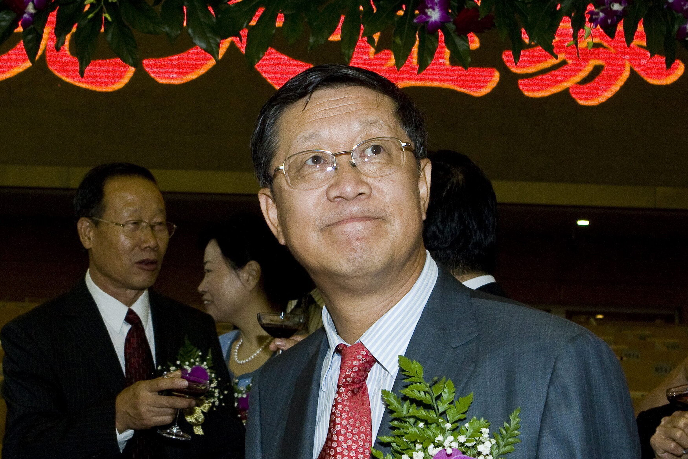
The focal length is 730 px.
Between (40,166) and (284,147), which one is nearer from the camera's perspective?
(284,147)

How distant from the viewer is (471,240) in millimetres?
2146

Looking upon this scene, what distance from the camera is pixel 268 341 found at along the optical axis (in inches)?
132

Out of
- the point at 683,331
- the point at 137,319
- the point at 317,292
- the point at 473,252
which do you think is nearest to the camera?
the point at 473,252

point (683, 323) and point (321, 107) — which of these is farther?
point (683, 323)

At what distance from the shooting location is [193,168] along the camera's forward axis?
8164 millimetres

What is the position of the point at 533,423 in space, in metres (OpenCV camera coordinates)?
(0.30, 0.31, 1.16)

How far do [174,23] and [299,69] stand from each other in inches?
243

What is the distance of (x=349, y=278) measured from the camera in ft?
4.55

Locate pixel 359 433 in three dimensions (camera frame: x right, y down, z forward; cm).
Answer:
(3, 37, 133)

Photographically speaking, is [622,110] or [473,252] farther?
[622,110]

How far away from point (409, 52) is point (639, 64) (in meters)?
7.25

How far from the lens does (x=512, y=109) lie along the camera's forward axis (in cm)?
810

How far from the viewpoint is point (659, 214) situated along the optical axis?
27.9ft

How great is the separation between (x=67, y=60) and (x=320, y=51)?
105 inches

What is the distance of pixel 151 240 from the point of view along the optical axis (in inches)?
111

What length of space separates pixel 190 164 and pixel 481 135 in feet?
10.7

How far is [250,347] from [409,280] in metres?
2.07

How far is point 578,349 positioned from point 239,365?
2404 millimetres

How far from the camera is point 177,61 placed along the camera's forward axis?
312 inches

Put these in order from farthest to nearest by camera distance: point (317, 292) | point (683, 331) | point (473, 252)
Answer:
point (683, 331)
point (317, 292)
point (473, 252)

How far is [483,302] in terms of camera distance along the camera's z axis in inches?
55.3

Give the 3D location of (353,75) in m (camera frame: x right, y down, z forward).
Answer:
(0.02, -0.33, 1.55)
